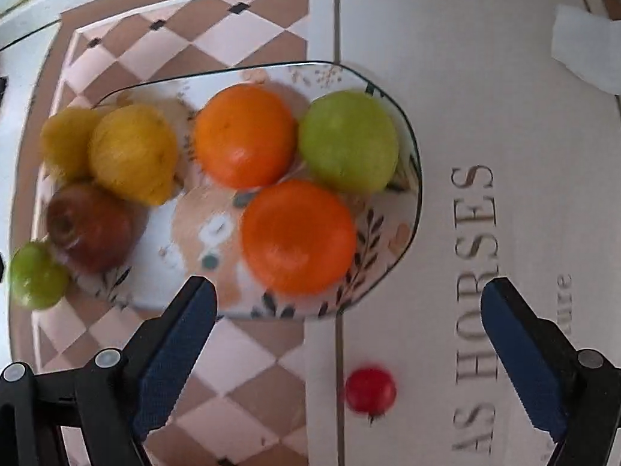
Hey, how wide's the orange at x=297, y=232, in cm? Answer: Approx. 5.9 centimetres.
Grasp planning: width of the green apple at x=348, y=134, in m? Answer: Approx. 0.053 metres.
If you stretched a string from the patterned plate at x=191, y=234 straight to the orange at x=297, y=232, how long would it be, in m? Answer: Approx. 0.098 metres.
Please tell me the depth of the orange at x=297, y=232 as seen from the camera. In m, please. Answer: Approx. 0.178 metres.
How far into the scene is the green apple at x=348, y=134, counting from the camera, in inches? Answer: Approx. 7.3 inches.
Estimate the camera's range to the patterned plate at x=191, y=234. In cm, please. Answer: Approx. 23.3 centimetres.
